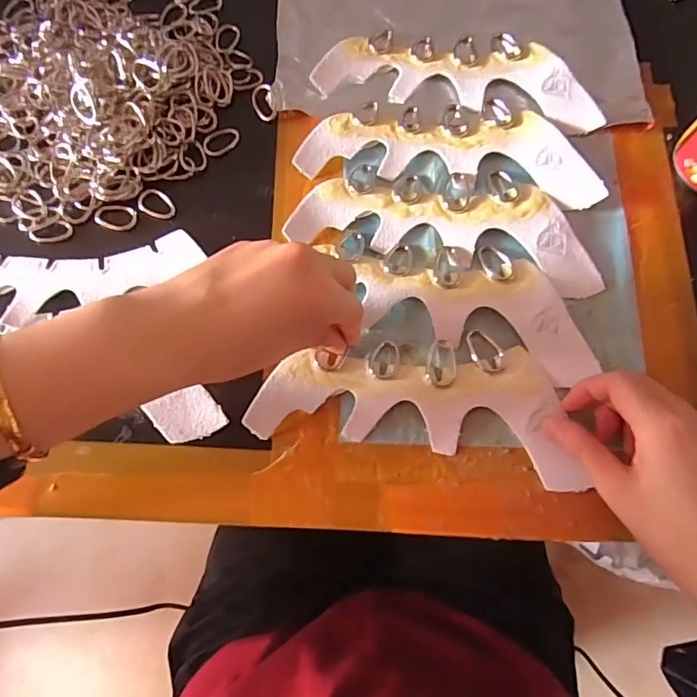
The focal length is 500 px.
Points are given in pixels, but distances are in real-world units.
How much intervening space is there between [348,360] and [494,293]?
0.111 metres

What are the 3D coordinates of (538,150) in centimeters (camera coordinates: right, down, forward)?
(14.2, -14.8, 37.3)

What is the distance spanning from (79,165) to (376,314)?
0.237 metres

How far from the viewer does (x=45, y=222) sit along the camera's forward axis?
1.166 ft

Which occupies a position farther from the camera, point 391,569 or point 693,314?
point 391,569

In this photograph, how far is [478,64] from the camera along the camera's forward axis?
1.320 feet

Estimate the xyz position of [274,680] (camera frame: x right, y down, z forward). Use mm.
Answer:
(-55, 248, 372)

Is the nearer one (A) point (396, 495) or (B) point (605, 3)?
(A) point (396, 495)

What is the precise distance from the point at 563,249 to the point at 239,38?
308mm

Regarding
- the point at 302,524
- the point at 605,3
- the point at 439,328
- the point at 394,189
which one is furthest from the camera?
the point at 605,3

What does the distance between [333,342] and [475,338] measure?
0.321 ft

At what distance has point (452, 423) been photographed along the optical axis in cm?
31.7

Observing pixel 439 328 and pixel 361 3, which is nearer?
pixel 439 328

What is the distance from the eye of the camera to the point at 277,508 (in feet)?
0.997

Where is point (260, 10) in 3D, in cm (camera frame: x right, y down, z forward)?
(-7.4, -28.4, 41.8)

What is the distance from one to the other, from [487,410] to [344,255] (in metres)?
0.143

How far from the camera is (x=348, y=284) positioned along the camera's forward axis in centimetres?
29.1

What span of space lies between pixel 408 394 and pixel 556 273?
138mm

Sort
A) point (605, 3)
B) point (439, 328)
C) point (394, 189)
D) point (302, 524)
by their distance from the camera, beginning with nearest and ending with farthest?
point (302, 524)
point (439, 328)
point (394, 189)
point (605, 3)

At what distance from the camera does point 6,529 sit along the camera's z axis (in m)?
0.999

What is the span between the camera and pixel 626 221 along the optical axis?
1.204 feet

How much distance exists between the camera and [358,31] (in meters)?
0.421

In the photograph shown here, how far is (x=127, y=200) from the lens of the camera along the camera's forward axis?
360 millimetres
